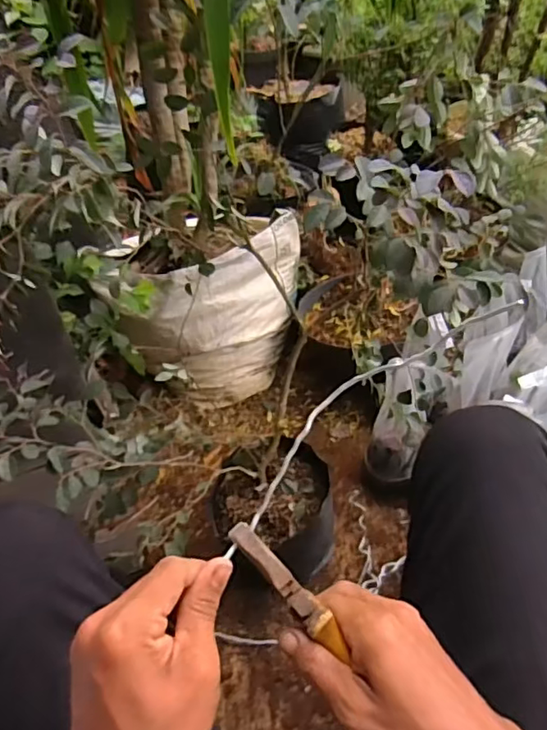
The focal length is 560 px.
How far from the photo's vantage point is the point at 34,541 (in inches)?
15.56

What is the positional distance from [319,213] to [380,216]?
0.669 metres

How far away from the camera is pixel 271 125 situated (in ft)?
5.178

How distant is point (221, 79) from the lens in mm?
492

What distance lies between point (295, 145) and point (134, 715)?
1.511m

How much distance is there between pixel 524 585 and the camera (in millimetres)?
394

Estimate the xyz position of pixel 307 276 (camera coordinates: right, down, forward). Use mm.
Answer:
(70, -181, 1129)

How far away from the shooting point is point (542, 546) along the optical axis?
407 mm

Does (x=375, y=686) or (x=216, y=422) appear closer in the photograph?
(x=375, y=686)

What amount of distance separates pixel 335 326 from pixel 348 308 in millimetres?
52

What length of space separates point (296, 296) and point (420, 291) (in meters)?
0.602

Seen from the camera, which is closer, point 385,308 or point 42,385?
point 42,385

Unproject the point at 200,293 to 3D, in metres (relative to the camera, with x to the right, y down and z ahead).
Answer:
(-0.122, -0.121, 0.948)

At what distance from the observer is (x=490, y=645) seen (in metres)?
0.393

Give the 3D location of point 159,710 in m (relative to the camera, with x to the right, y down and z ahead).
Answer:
(-0.052, 0.160, 0.265)

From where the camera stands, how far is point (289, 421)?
1030 millimetres

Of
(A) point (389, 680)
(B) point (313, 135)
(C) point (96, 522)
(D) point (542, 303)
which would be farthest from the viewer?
(B) point (313, 135)

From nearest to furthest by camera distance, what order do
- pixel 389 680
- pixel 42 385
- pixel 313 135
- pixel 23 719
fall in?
pixel 389 680 < pixel 23 719 < pixel 42 385 < pixel 313 135

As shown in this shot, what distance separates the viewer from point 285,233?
1042 mm

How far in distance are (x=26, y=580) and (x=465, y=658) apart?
0.310 metres

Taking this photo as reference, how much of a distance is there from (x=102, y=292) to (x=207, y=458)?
33.5 centimetres

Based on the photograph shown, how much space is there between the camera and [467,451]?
44.4 centimetres
